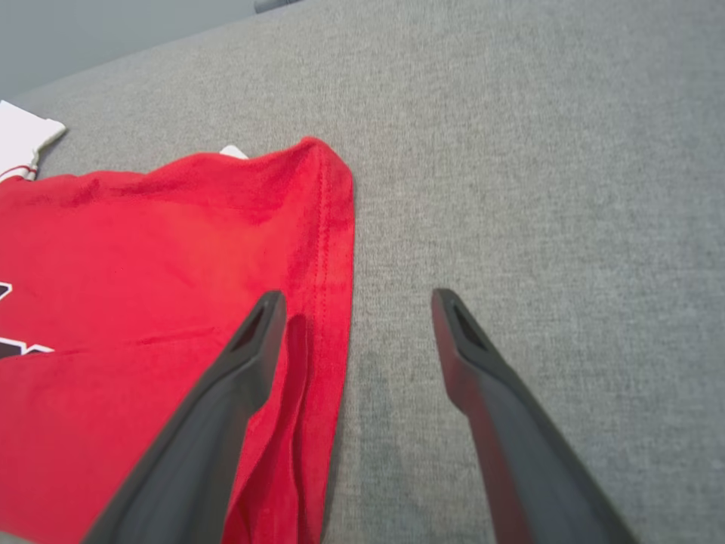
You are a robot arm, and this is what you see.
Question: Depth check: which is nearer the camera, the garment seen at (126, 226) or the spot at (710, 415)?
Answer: The nearer one is the spot at (710, 415).

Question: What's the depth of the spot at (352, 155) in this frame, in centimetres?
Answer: Roughly 19 centimetres from the viewpoint.

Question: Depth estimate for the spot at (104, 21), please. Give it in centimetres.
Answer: That's 51 centimetres.

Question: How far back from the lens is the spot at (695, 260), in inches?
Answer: About 6 inches from the camera.

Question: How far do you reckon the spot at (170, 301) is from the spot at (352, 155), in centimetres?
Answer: It's about 12 centimetres.

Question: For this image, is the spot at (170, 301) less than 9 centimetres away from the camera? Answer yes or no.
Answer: no

